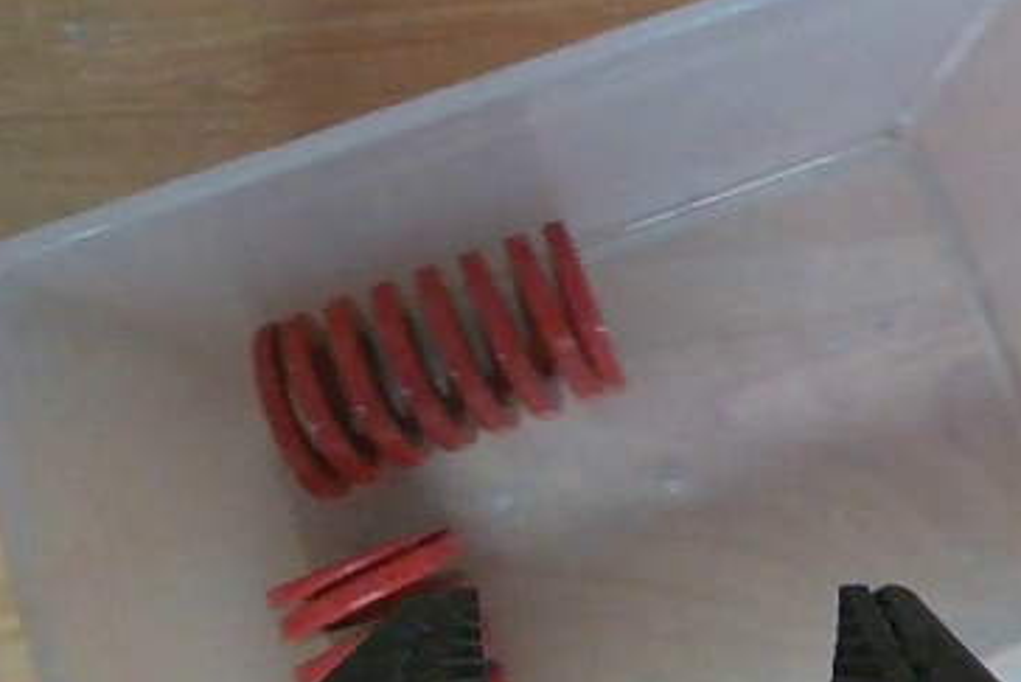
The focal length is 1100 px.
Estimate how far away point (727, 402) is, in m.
0.19
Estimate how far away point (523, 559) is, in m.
0.19
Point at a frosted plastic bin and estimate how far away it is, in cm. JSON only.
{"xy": [957, 341], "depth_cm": 19.4}
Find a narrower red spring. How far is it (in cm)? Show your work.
Location: (385, 383)
Endpoints: (271, 422), (594, 301)
Apparent size = √((594 - 271)² + (422 - 301)²) = 345 px
Actual size ≈ 5.1 cm
Depth = focal length × actual size / apparent size = 1100 × 5.1 / 345 = 16.3 cm
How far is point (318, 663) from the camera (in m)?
0.16
